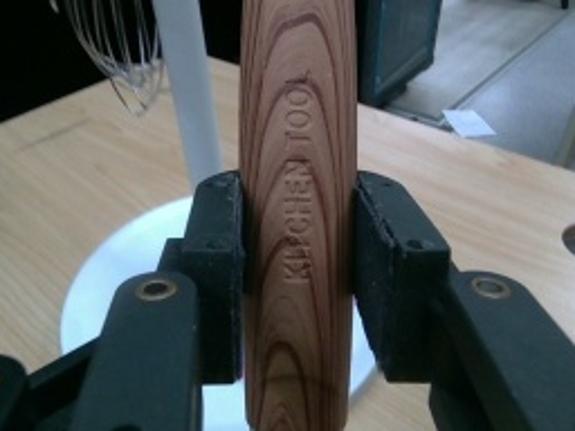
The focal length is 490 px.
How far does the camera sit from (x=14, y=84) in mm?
1153

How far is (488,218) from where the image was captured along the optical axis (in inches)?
14.87

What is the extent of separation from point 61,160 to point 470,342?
1.545 feet

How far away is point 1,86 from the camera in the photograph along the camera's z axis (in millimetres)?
1132

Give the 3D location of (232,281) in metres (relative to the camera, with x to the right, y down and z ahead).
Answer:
(-0.009, 0.010, 0.077)

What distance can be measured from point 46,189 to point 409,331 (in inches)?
16.51

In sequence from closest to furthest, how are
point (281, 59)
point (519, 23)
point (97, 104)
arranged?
point (281, 59), point (97, 104), point (519, 23)

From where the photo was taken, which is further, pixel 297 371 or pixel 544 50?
pixel 544 50

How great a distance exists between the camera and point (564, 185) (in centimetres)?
40.7

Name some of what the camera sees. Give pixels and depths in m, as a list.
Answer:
- wooden-handled whisk [295,209]: 0.093 m

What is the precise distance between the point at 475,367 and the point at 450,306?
0.011m

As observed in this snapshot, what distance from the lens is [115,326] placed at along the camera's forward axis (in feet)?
0.208

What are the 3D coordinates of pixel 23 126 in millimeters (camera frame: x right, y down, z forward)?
(-291, -98, 522)

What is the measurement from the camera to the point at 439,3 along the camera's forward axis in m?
1.951

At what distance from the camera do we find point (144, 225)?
0.366 m

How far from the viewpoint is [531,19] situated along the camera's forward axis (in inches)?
104.12

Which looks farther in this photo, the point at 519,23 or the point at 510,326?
the point at 519,23

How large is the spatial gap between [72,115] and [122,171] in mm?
150
